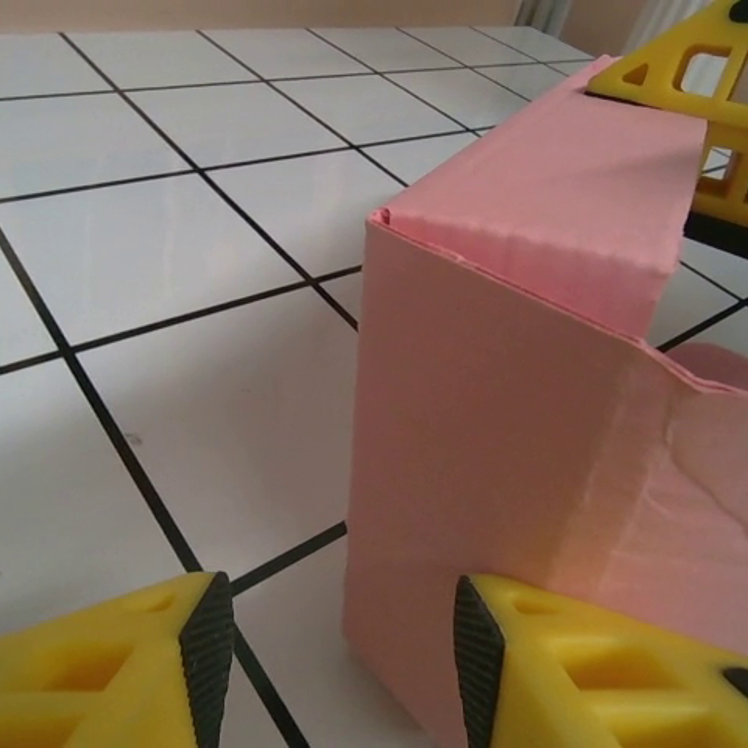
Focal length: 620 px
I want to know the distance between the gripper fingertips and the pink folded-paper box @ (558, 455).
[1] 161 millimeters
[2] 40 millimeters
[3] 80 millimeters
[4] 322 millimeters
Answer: [2] 40 millimeters
